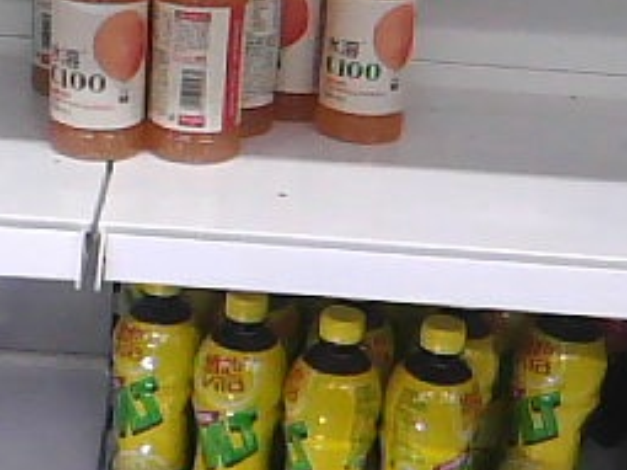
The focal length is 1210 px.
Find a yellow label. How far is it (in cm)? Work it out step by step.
Pixel: (330, 409)
Edge pixels: (286, 446), (366, 457)
Apparent span = √((366 - 286)² + (457 - 446)²) = 81 px
Physical span ≈ 5.7 cm
Distance = focal length · physical span / apparent span = 1210 · 5.7 / 81 = 85.1 cm
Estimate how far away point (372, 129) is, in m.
0.871
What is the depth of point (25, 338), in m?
1.150
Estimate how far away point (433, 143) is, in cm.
88.1
